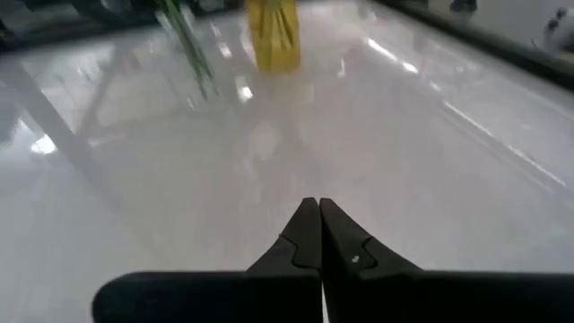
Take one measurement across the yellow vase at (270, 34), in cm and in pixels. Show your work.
True size ≈ 6.3 cm
Edge pixels: (252, 37), (298, 31)
Size in pixels = √((298 - 252)² + (37 - 31)²) = 46 px
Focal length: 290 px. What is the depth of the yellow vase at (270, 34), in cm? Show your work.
Distance = focal length · true size / size in pixels = 290 · 6.3 / 46 = 39.7 cm
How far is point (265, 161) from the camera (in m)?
0.248
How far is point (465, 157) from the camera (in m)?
0.227
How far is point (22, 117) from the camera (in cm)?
34.9
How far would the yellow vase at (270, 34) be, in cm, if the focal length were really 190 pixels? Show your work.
Distance = focal length · true size / size in pixels = 190 · 6.3 / 46 = 26.0 cm
